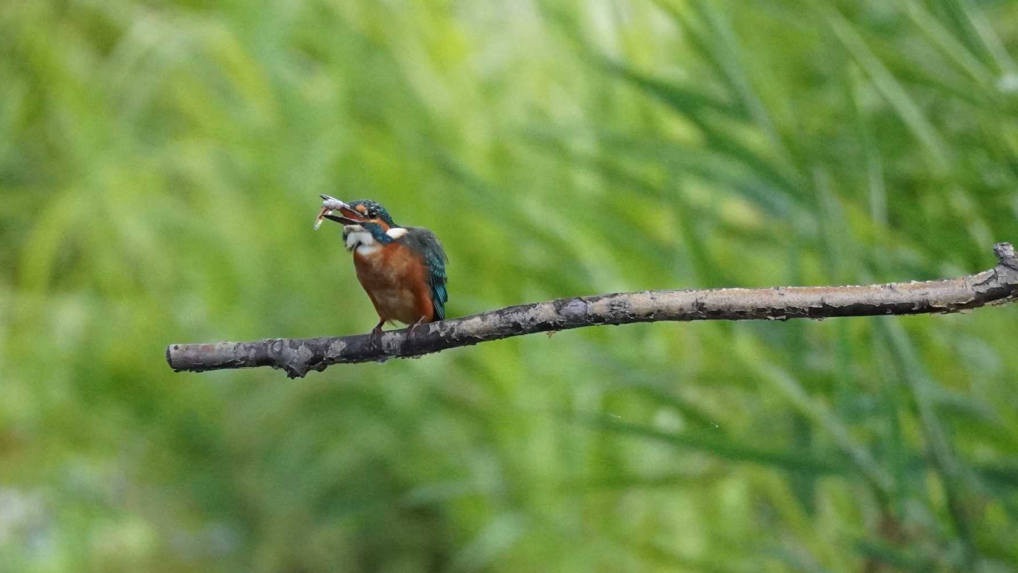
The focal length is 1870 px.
Looking through the camera, the kingfisher at (391,263) is about 1.61 m away.
Looking through the camera, the spot at (771,304) is about 1.14 m away.
Looking through the camera, the spot at (932,253) is about 2.23 m away.
Looking through the camera, the spot at (1011,105) is about 1.98 m away.
Looking through the camera, the spot at (255,354) is about 1.24 m away.
Measured in 3D, the distance from the kingfisher at (391,263) to the spot at (1011,105) is 0.77 m.
